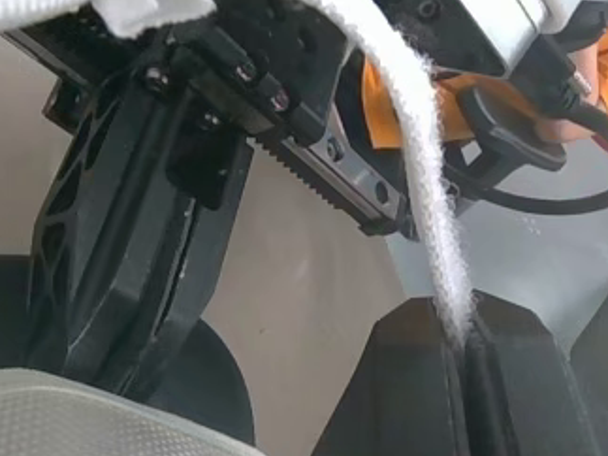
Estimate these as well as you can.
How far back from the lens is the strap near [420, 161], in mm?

about 83 mm

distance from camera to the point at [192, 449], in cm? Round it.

about 13 cm

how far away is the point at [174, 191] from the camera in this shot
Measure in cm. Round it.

about 15 cm

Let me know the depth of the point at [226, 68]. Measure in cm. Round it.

about 15 cm

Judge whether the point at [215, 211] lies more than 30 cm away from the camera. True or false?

false

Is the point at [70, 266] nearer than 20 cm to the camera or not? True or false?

true

